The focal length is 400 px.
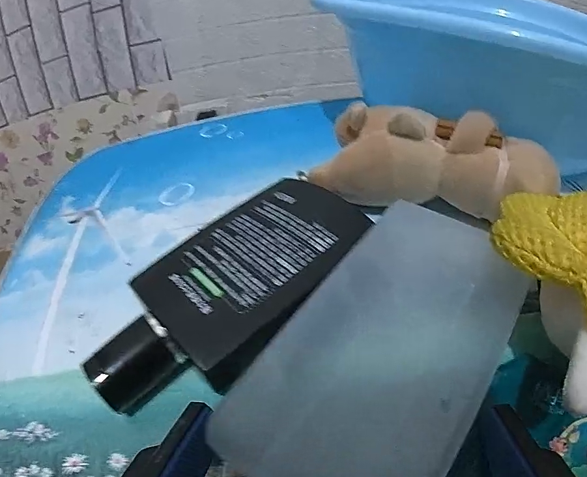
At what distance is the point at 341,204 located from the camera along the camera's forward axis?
0.163m

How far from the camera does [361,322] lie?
117 millimetres

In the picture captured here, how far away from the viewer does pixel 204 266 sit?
148 millimetres

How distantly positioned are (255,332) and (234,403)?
0.087 feet

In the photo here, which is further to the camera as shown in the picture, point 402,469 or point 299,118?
point 299,118

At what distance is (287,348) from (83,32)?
0.836 metres

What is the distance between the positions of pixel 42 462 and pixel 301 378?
114mm

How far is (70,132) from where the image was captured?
0.811 meters

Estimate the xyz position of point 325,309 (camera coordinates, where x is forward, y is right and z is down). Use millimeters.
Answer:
(123, 10, 22)

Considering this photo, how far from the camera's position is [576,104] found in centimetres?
14.9

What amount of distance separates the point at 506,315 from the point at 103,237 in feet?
0.681

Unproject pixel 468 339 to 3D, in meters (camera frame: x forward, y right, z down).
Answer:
(0.108, 0.052, 0.029)

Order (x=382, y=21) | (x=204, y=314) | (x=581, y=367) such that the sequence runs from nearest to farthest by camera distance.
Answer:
(x=581, y=367) → (x=204, y=314) → (x=382, y=21)

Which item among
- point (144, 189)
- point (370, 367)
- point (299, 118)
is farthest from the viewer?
point (299, 118)

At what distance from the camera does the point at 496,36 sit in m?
0.126

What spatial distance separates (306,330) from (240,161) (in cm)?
16.0

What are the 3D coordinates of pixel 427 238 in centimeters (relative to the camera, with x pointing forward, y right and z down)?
(13.8, 4.8, -0.1)

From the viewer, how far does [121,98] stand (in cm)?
77.2

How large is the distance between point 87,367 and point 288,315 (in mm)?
73

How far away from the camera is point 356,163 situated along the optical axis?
0.577ft

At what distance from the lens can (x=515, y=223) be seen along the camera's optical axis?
11.3cm

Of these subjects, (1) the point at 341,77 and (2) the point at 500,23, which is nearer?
(2) the point at 500,23

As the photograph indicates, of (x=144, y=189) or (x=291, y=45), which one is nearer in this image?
(x=144, y=189)
